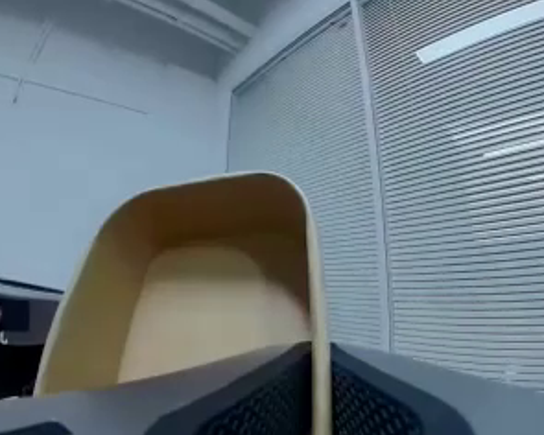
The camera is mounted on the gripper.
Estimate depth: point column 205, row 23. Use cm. 158.7 centimetres
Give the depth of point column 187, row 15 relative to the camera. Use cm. 151.2 centimetres
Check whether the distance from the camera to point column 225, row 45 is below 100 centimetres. No
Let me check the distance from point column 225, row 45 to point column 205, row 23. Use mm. 215 millimetres
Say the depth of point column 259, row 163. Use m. 1.482 metres
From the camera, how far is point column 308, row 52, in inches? 50.4 inches
